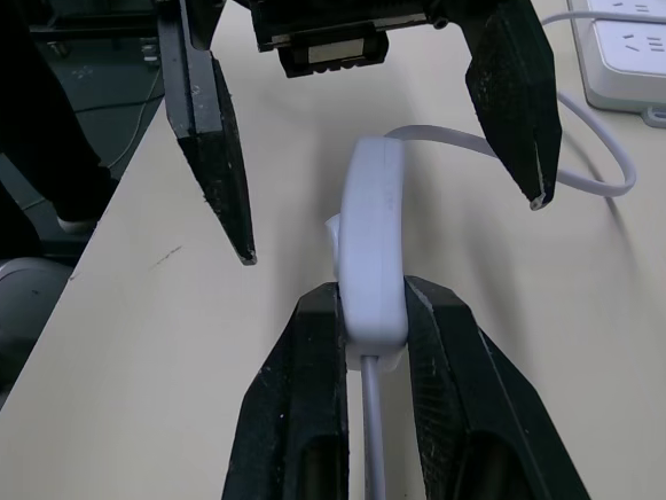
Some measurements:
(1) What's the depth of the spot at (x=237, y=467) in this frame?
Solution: 2.2 inches
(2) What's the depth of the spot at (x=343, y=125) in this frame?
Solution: 10.7 inches
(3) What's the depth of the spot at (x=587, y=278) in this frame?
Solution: 8.2 inches
